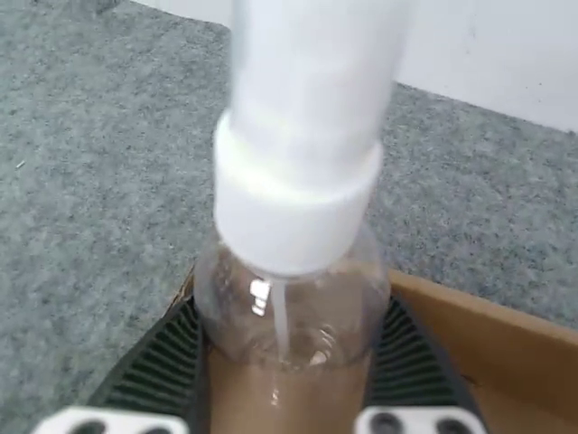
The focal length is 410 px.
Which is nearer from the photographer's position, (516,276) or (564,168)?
(516,276)

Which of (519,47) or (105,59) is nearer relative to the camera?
(519,47)

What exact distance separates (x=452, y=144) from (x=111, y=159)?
0.638 feet

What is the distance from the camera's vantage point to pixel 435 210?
7.97 inches

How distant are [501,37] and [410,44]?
0.049 metres

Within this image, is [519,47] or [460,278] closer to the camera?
[460,278]

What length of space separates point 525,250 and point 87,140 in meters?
0.246

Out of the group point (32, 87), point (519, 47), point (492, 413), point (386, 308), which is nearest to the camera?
point (386, 308)

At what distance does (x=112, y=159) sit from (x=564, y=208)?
24.4cm

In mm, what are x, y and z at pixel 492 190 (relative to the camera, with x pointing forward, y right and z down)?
(211, 100, -14)

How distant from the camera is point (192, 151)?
0.239 metres

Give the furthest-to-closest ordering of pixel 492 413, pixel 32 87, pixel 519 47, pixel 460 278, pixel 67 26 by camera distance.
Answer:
pixel 67 26 → pixel 32 87 → pixel 519 47 → pixel 460 278 → pixel 492 413

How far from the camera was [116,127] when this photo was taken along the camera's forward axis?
250 millimetres

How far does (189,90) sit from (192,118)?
28mm

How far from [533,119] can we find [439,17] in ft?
0.267

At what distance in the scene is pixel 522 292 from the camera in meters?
0.183

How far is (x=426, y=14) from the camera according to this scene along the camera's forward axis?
0.733 ft

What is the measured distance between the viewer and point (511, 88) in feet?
0.762

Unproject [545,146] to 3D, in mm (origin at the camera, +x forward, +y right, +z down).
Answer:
(229, 139, -40)

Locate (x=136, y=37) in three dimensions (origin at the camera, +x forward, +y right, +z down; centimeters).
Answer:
(30.5, -12.0, -13.4)

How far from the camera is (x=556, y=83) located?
0.220 metres

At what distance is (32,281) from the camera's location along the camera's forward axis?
0.623 feet

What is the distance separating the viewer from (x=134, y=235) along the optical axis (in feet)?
0.671
